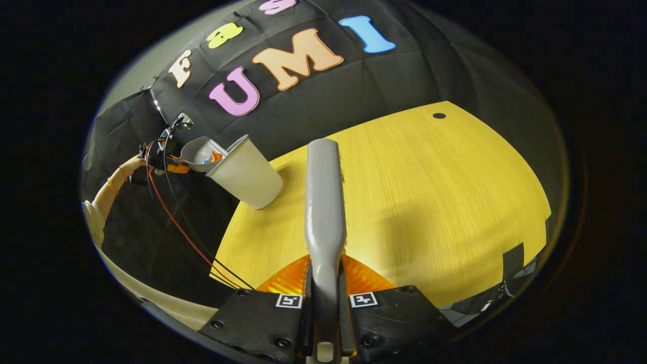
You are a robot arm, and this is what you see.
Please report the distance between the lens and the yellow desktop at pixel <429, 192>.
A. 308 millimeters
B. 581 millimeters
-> A.
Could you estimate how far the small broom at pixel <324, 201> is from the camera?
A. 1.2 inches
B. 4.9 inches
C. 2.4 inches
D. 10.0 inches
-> B.
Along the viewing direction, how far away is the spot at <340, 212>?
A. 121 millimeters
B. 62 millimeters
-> A.
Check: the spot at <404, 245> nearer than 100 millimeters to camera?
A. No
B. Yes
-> A.
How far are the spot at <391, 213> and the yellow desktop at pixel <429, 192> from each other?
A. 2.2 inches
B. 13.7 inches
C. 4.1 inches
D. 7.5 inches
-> C.
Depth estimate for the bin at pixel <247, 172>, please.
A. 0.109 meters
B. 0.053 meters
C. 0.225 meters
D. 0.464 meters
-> D.
